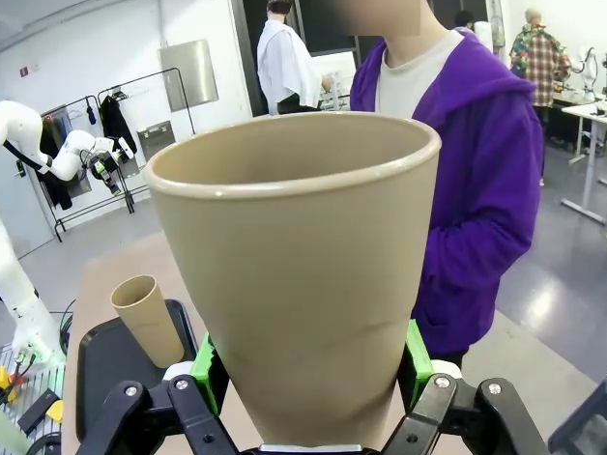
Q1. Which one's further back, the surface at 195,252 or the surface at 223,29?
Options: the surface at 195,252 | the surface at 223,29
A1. the surface at 223,29

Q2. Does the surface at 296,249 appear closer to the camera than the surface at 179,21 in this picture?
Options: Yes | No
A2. Yes

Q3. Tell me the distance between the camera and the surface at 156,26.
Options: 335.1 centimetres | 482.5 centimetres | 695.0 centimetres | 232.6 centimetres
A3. 335.1 centimetres

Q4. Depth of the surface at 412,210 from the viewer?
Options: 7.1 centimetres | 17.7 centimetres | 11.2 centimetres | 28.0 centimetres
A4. 7.1 centimetres

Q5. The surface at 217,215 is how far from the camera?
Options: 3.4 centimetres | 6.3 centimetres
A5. 6.3 centimetres

